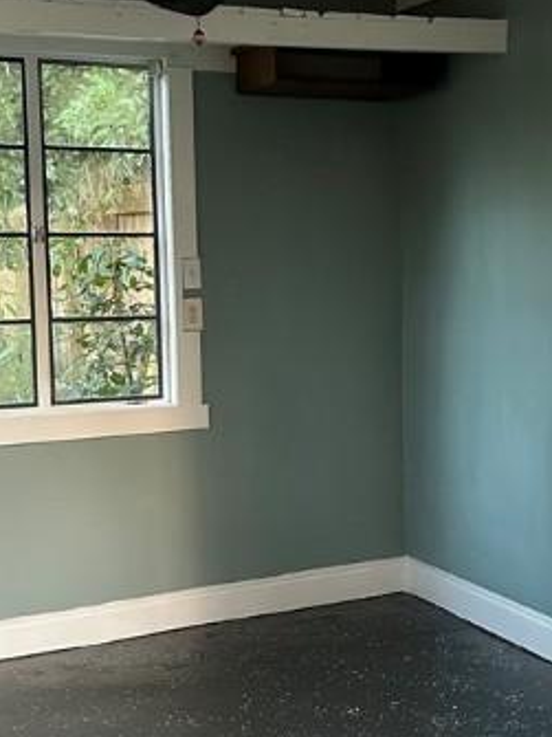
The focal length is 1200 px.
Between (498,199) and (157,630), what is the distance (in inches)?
81.7

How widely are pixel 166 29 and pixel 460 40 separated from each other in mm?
1041

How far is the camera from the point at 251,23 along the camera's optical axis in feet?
12.3

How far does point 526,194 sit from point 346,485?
150cm

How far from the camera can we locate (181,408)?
465 centimetres

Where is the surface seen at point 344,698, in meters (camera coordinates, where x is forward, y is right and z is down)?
(3.88, 0.22, 1.07)

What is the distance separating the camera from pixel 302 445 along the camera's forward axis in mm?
4868

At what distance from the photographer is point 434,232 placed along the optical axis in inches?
185

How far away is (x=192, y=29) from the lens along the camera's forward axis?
3.65 metres

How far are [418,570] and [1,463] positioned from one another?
5.72 ft

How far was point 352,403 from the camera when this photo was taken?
4940 mm

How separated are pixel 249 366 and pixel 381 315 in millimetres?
609

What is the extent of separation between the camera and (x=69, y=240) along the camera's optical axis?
4496 mm

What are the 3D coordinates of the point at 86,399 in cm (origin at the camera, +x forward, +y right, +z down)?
(458, -70, 12)

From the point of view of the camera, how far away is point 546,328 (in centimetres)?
404

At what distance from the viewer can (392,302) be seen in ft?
16.3

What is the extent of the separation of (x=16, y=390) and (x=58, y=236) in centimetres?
58

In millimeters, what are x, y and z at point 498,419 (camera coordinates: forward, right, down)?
(4343, 813, 185)
